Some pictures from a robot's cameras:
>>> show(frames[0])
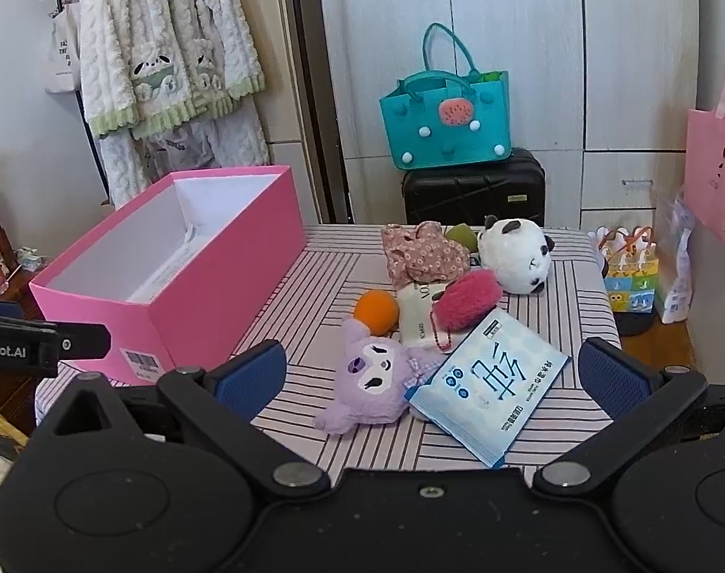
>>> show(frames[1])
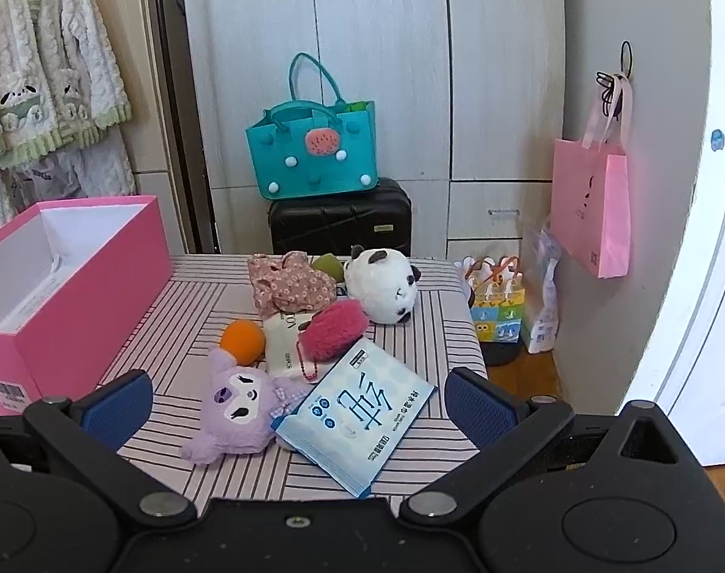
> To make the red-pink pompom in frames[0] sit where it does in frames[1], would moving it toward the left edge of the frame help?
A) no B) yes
B
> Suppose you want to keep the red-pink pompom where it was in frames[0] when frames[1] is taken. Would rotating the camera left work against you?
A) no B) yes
A
